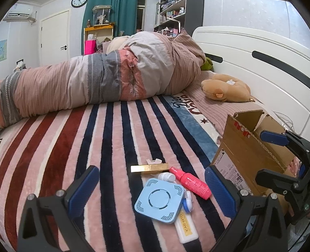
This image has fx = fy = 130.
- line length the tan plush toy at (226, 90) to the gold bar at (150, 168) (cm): 47.0
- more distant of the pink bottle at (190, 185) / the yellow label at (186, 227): pink bottle
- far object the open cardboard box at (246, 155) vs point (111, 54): point (111, 54)
